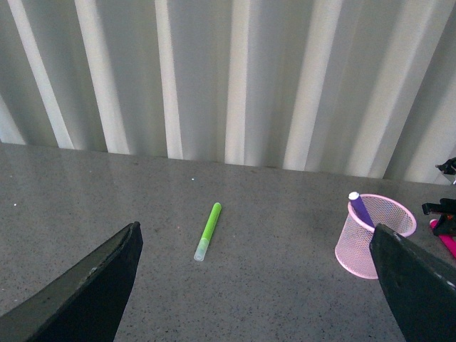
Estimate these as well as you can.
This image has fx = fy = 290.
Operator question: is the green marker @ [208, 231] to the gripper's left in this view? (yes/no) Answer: yes
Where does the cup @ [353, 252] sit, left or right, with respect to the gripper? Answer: right
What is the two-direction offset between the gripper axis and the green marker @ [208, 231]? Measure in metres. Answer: left 0.041, then down 0.253
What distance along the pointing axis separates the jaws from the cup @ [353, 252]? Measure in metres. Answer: 0.226
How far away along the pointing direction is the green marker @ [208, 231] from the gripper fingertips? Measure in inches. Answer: 11.5
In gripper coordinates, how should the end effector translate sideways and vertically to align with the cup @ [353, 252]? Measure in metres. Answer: right 0.176, then down 0.237
